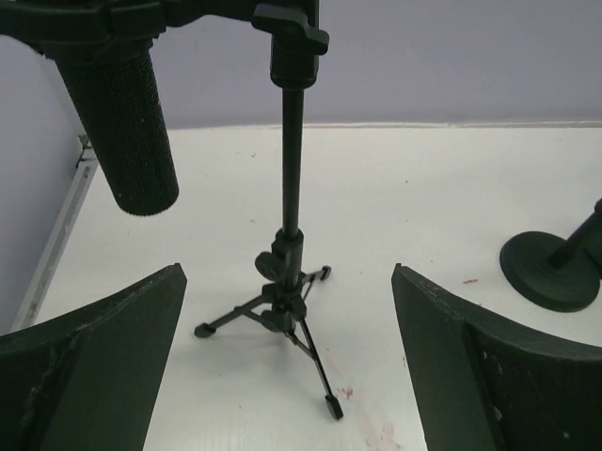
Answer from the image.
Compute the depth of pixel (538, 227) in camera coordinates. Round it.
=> 49 centimetres
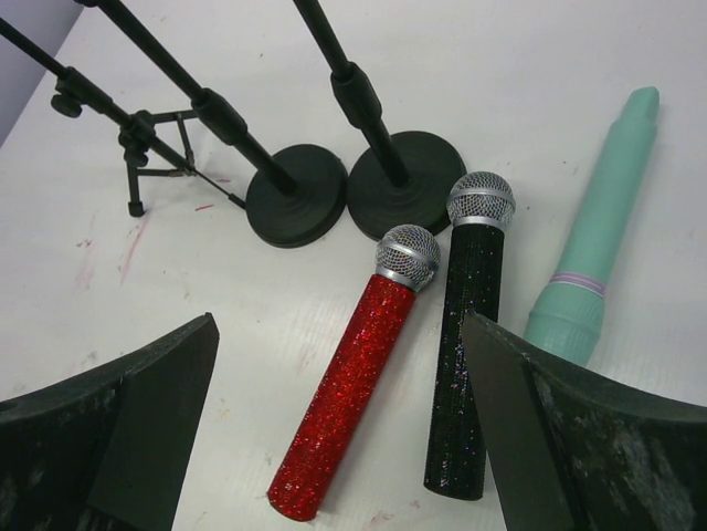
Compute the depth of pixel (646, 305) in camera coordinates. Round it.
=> 30 centimetres
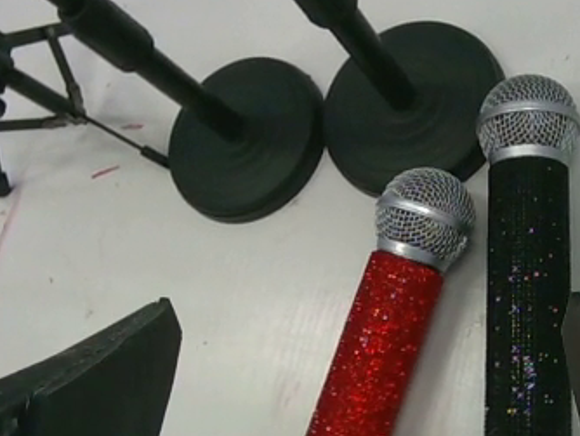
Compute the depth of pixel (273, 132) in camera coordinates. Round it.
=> 42 centimetres
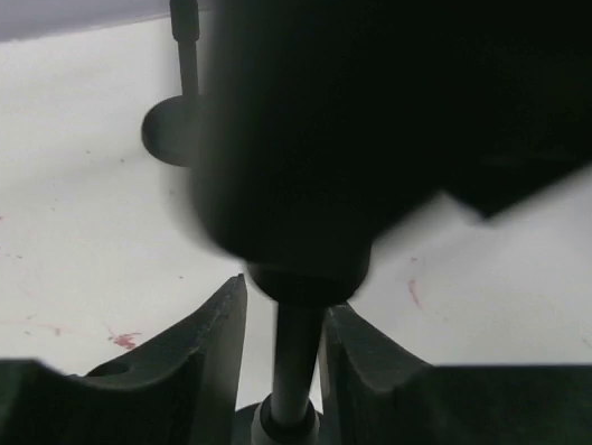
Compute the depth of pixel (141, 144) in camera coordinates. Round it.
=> 46 centimetres
